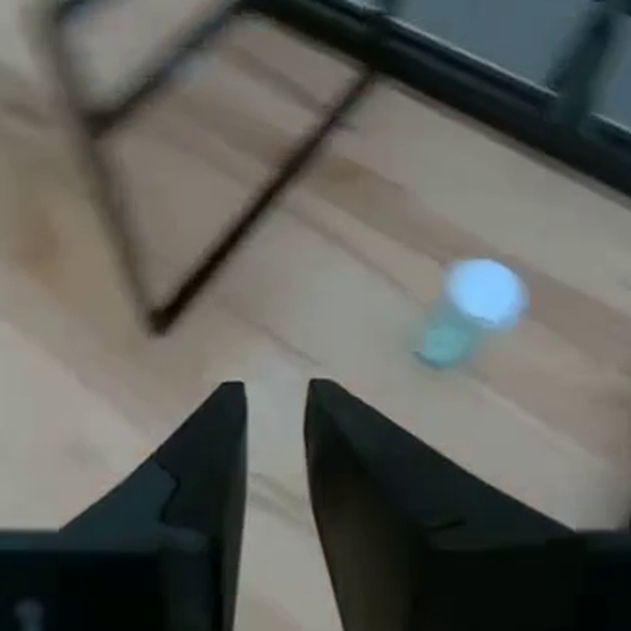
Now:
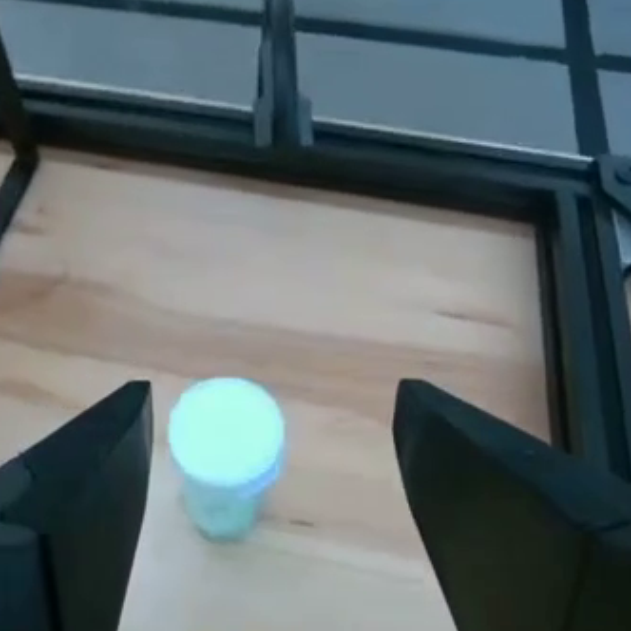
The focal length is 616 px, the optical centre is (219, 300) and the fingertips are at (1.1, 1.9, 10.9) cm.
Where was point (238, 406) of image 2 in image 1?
[497, 279]
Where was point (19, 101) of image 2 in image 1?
[386, 37]
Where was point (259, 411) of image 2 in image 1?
[509, 286]
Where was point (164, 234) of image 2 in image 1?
[448, 164]
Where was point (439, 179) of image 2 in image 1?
out of view
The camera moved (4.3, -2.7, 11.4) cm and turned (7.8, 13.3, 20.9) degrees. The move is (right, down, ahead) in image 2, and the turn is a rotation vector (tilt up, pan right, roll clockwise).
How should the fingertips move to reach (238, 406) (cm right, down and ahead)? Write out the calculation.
Match in image 1: (497, 279)
Lens distortion: small
With the camera's turn undone = (497, 279) rotated by (-7.8, -13.3, -20.9) degrees = (332, 294)
Shift in y = 294 - 406 = -112 px
Pixels from centre = 294 - 300 = -6 px
Depth = (focal length * move down - pixels from centre * move ahead) / shift = (616 * (-2.7) - (-6) * 11.4) / (-112) = (-1663.2 - (-68.4)) / (-112) = -1594.8 / (-112) = 14.2 cm
Right of the camera = (x - centre x) * depth / focal length = (238 - 219) * 14.2 / 616 = 0.4 cm
Down from the camera = (y - centre y) * depth / focal length = (406 - 300) * 14.2 / 616 = 2.4 cm
Offset = (right, down, depth) - fingertips = (0.4, 2.4, 14.2) - (1.1, 1.9, 10.9) = (-0.7, 0.5, 3.3) cm
Would the fingertips close on that exact spot? no
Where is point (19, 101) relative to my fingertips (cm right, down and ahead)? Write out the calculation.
Match in image 1: (386, 37)
Lens distortion: small
With the camera's turn undone = (386, 37) rotated by (-7.8, -13.3, -20.9) degrees = (155, 120)
Shift in x = 155 - 19 = 136 px
Pixels from centre = 155 - 219 = -64 px
Depth = (focal length * move right - pixels from centre * move ahead) / shift = (616 * 4.3 - (-64) * 11.4) / 136 = (2648.8 - (-729.6)) / 136 = 3378.4 / 136 = 24.8 cm
Right of the camera = (x - centre x) * depth / focal length = (19 - 219) * 24.8 / 616 = -8.1 cm
Down from the camera = (y - centre y) * depth / focal length = (101 - 300) * 24.8 / 616 = -8.0 cm
Offset = (right, down, depth) - fingertips = (-8.1, -8.0, 24.8) - (1.1, 1.9, 10.9) = (-9.2, -9.9, 13.9) cm
Would the fingertips close on that exact spot? no
